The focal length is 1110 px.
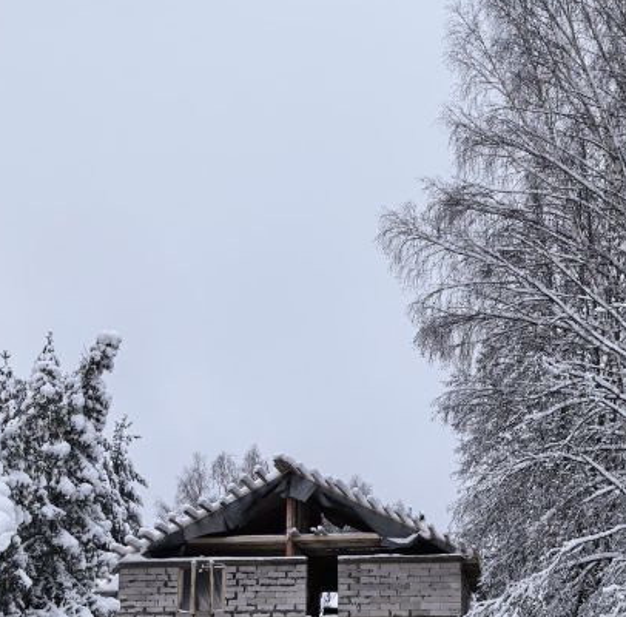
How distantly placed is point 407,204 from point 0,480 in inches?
274

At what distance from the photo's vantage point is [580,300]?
16.6 meters

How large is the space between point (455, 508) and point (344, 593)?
285cm

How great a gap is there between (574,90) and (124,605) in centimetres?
1348

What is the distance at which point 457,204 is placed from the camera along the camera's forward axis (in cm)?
1578

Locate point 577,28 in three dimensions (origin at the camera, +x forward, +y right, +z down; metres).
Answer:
(16.33, 3.89, -4.11)

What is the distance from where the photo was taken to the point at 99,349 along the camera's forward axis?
64.5ft

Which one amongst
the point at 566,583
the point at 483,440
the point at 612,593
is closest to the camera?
the point at 612,593

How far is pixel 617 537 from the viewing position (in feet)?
63.9

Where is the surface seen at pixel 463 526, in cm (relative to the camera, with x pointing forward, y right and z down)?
(2286, 309, 448)

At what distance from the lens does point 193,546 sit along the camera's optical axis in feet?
74.7

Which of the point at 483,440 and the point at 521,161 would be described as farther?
the point at 483,440

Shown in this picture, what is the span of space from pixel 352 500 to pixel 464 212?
26.0ft

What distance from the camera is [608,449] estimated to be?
15802 mm

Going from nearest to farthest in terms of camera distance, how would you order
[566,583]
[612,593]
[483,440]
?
1. [612,593]
2. [566,583]
3. [483,440]

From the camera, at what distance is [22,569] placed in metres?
17.0

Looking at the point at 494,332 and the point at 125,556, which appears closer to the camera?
the point at 494,332

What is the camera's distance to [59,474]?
19180 mm

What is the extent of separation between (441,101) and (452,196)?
5.39 ft

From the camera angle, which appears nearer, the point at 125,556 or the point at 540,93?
the point at 540,93

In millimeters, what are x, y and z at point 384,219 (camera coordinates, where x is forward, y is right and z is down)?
(15864, 1023, -1265)

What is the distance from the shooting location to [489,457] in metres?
18.2

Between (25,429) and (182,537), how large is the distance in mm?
4859
